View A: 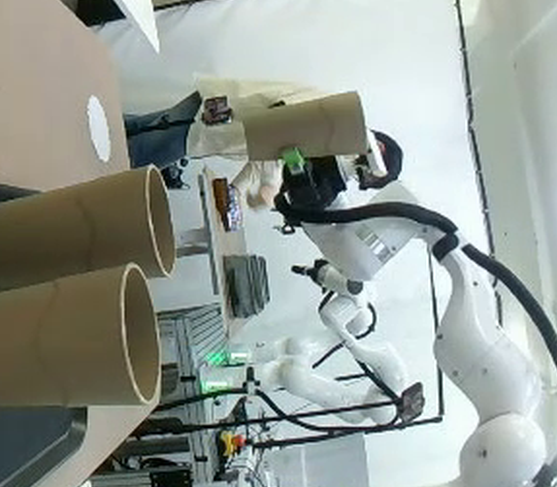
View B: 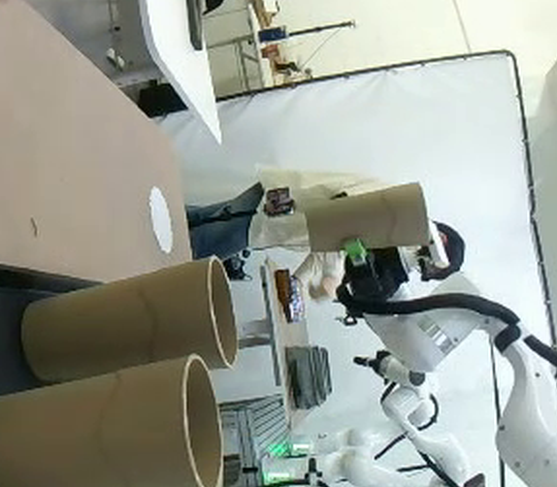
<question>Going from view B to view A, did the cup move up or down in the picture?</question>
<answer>Up.</answer>
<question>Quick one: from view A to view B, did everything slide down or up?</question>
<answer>Down.</answer>
